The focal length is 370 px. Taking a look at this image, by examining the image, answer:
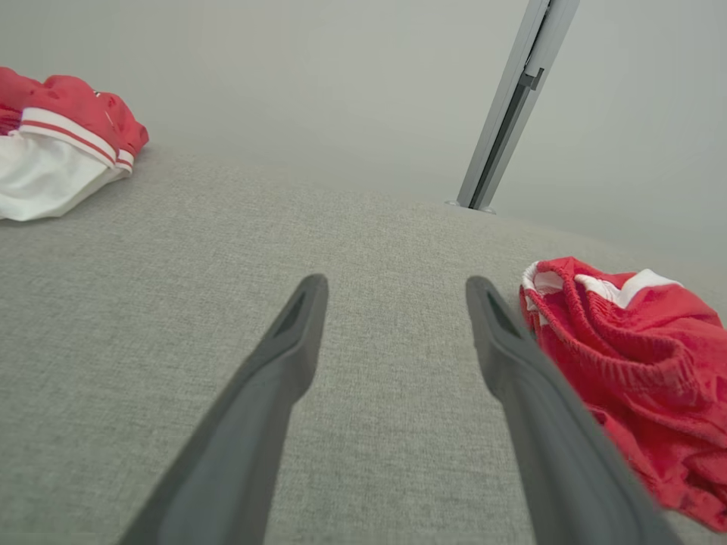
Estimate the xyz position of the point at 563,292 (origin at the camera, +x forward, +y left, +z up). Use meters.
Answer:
(0.220, -0.126, -0.013)

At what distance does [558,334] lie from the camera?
0.202 metres

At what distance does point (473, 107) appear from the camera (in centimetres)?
59.7

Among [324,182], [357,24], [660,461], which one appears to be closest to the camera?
[660,461]

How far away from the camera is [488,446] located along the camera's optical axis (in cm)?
17.7

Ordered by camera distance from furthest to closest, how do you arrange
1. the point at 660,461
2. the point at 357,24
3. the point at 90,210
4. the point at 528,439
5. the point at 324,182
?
the point at 357,24
the point at 324,182
the point at 90,210
the point at 660,461
the point at 528,439

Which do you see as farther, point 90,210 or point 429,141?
point 429,141

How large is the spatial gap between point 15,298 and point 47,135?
113 millimetres

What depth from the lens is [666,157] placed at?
61.5 cm

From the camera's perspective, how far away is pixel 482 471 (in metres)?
0.168

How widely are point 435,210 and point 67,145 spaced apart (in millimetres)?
303

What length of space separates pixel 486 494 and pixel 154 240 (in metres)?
0.249

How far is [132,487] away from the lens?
5.88 inches

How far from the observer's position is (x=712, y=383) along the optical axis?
0.153 metres

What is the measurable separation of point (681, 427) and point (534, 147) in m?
0.596

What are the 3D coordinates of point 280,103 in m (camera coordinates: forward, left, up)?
(0.618, 0.136, 0.280)

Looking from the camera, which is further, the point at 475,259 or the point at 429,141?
the point at 429,141

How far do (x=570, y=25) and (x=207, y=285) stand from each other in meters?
0.636

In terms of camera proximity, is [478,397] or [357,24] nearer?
[478,397]

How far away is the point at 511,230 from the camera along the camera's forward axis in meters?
0.378

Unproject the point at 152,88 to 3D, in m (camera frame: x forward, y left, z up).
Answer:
(0.619, 0.339, 0.298)

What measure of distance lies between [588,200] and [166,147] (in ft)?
2.328

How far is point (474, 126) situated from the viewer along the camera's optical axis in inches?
24.26
